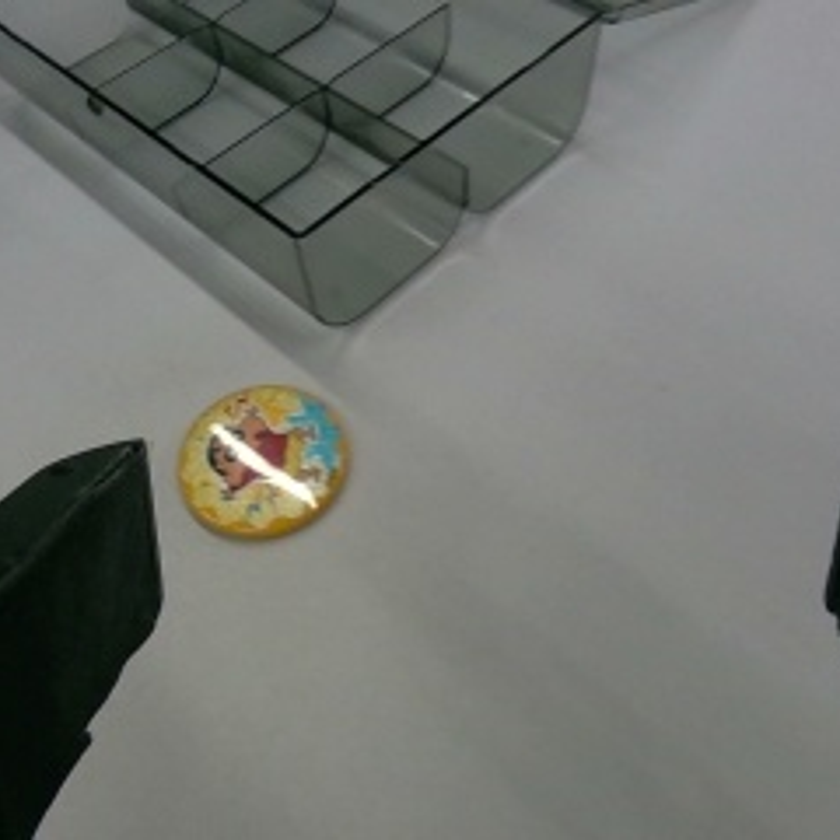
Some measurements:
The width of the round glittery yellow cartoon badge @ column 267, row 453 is 0.043 metres.
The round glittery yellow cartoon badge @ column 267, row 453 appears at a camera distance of 0.195 metres.
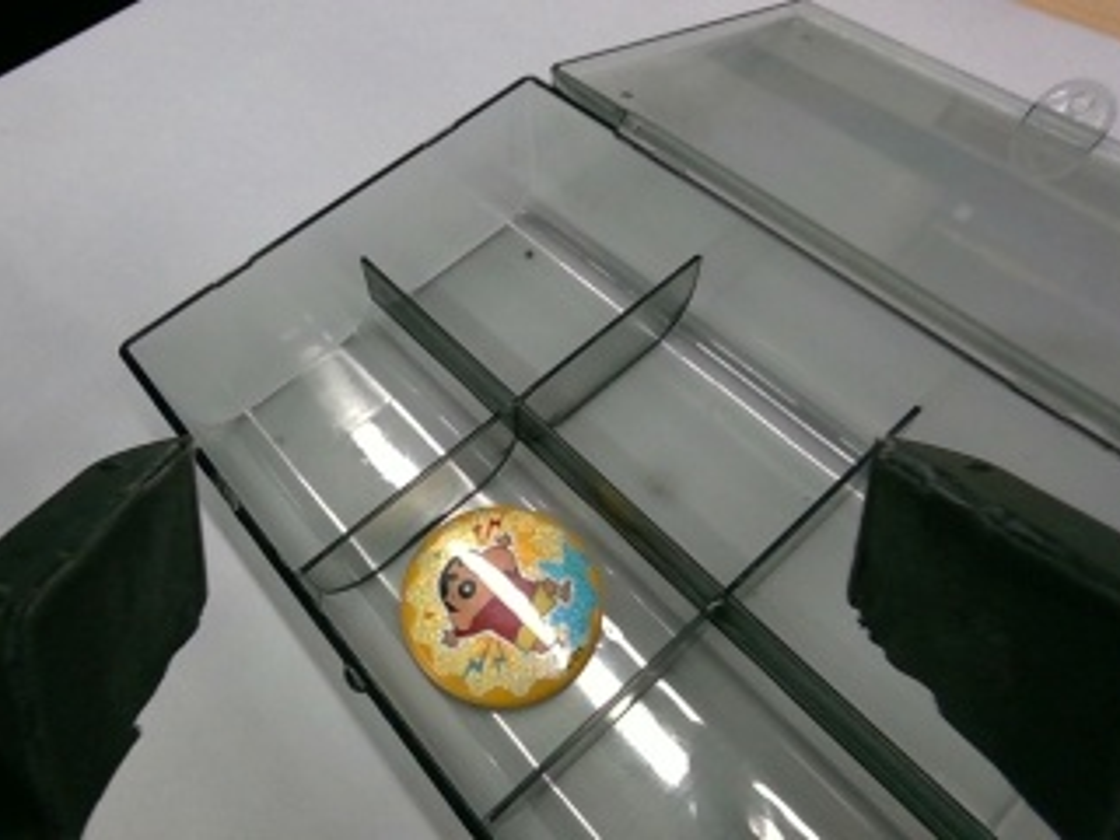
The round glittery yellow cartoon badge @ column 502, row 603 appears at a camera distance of 0.163 metres.
